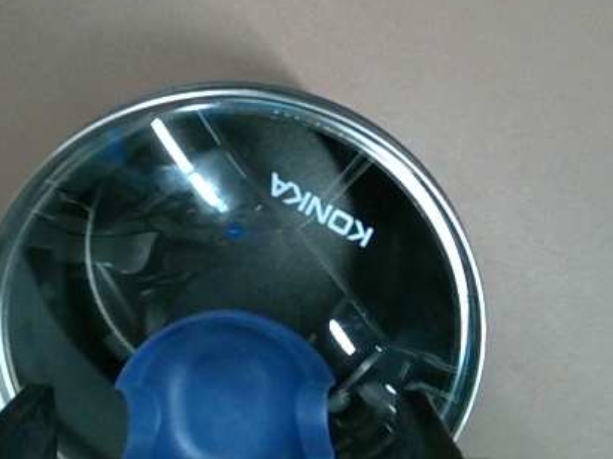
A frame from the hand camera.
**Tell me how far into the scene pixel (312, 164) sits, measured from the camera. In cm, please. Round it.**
Approximately 19 centimeters

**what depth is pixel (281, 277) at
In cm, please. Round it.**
Approximately 20 centimeters

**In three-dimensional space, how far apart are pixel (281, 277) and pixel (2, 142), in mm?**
Approximately 150 millimeters

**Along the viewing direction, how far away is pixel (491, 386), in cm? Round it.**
Approximately 31 centimeters

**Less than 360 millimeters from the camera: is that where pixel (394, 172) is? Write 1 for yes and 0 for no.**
1

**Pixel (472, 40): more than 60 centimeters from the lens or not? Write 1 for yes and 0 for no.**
0

